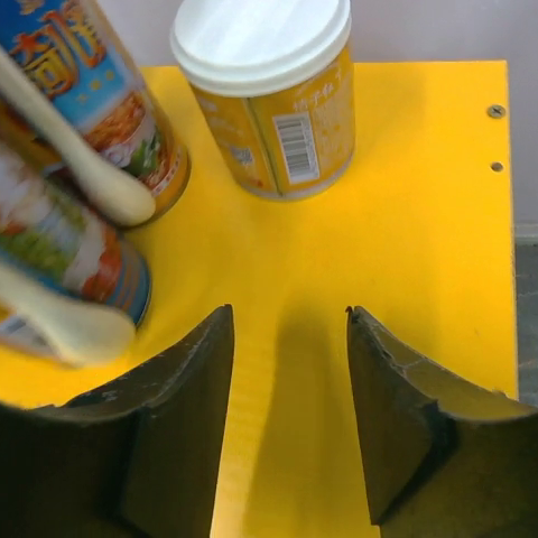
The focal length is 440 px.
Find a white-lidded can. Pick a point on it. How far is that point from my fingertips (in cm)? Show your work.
Where the fingertips would meet: at (289, 319), depth ≈ 14.9 cm
White-lidded can: at (266, 64), depth ≈ 14.2 cm
Forward = object depth − fingertip depth = 14.2 − 14.9 = -0.7 cm
Right of the fingertips ≈ -0.7 cm
Down from the fingertips ≈ -8.4 cm
Distance = √(forward² + right² + down²) = √((-0.7)² + (-0.7)² + (-8.4)²) = 8.5 cm
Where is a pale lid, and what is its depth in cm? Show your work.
Location: (235, 47)
Opposite edges: (172, 48), (342, 48)
Size in pixels = 342 − 172 = 170 px
Actual size ≈ 6.0 cm
Distance from the camera = focal length × actual size / size in pixels = 440 × 6.0 / 170 = 15.5 cm
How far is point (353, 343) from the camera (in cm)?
13.3
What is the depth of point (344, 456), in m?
0.153
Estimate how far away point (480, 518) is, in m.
0.053
